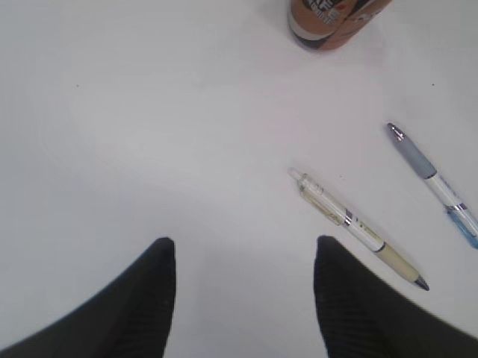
Question: Is the gripper going to be short of the pen @ (311, 190) even after moving 20cm in the direction it points? Return a boolean.
Answer: false

Question: Horizontally speaking, is the pen @ (311, 190) right of the tool tip? Return a boolean.
Answer: true

